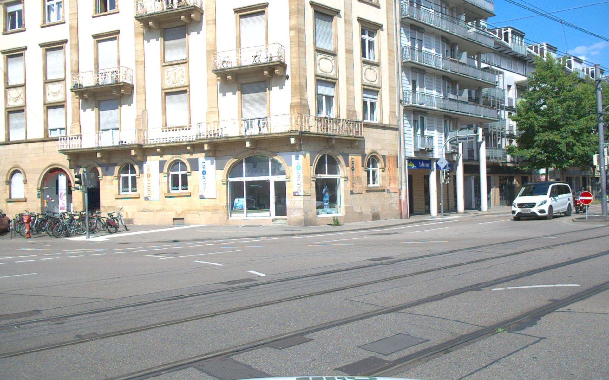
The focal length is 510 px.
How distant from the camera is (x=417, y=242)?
1624 centimetres

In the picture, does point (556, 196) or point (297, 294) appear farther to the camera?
point (556, 196)

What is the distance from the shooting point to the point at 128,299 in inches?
317

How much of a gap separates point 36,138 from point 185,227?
13666 millimetres

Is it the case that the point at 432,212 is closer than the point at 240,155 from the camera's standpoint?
No

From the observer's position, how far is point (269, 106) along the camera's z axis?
2766 cm

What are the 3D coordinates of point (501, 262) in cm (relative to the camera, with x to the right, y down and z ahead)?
(396, 149, 1057)

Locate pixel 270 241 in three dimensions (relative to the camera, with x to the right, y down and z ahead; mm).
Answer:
(-1497, 1995, 19667)

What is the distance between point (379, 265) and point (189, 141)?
2033 cm

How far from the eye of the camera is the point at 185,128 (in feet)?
95.8

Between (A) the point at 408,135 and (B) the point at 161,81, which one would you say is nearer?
(B) the point at 161,81

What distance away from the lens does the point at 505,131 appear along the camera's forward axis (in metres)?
53.1

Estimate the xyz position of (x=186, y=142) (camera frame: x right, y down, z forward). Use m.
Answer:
(-6.94, -2.39, 28.96)

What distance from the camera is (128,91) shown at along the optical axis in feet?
101

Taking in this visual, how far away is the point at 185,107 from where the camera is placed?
29.9 meters

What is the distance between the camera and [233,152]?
28.4 meters

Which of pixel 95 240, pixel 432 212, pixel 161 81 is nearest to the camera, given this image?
pixel 95 240

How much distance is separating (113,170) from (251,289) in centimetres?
2577

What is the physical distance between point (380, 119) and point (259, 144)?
8311 mm

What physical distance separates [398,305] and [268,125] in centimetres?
2057

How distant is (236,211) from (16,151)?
670 inches

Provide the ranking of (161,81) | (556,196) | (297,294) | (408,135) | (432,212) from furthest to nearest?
(432,212)
(408,135)
(161,81)
(556,196)
(297,294)

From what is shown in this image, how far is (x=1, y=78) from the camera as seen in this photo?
35052mm
